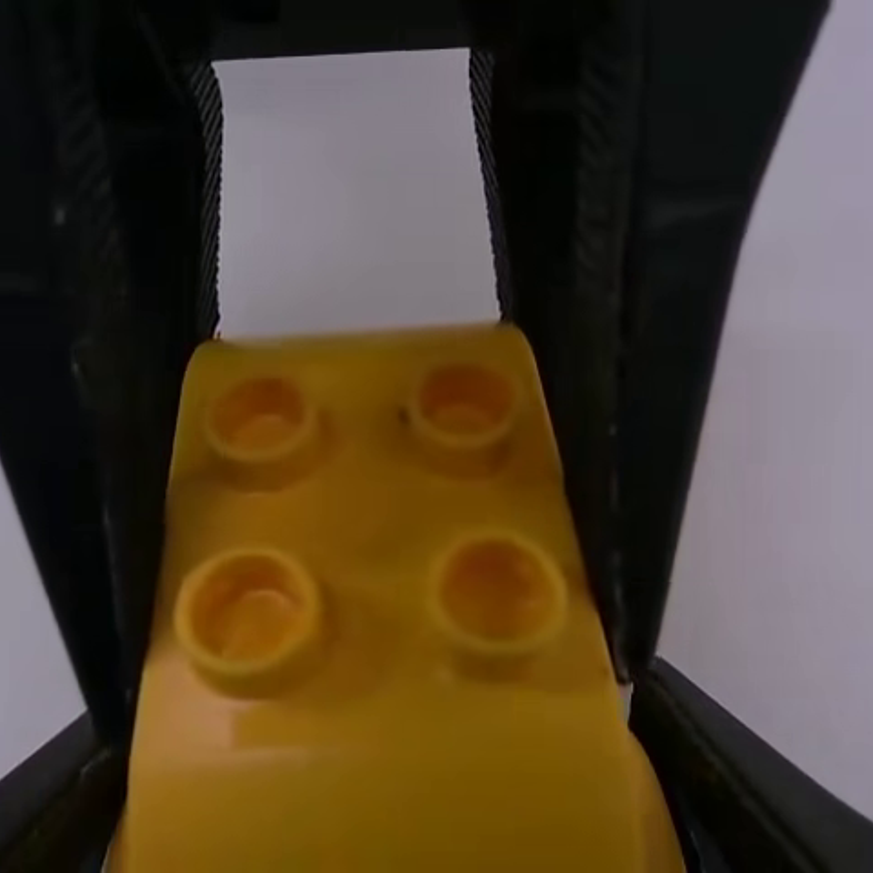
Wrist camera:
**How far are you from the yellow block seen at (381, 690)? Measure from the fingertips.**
I'd put it at 47mm.

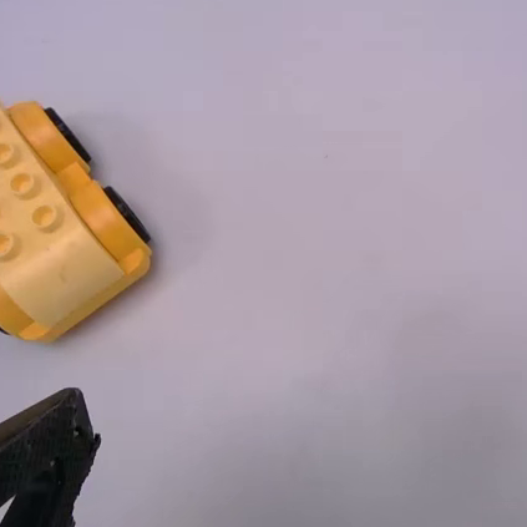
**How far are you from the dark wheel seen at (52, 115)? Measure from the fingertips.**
I'd put it at 170mm.

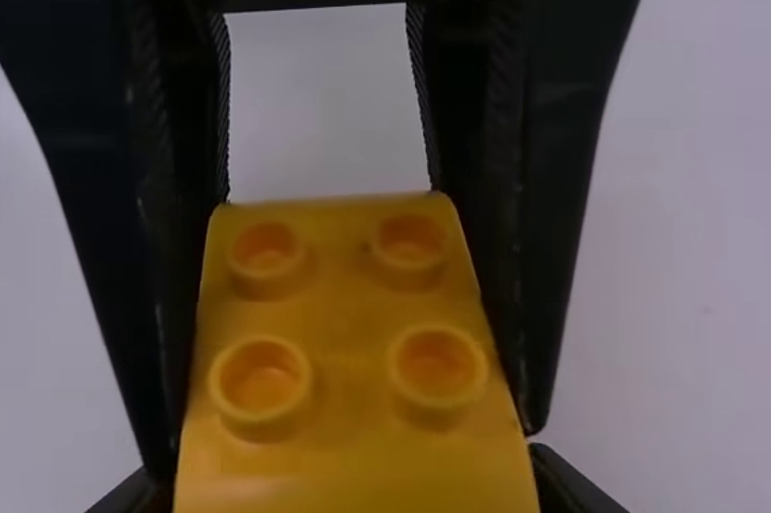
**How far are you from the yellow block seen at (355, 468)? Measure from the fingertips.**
I'd put it at 44mm.

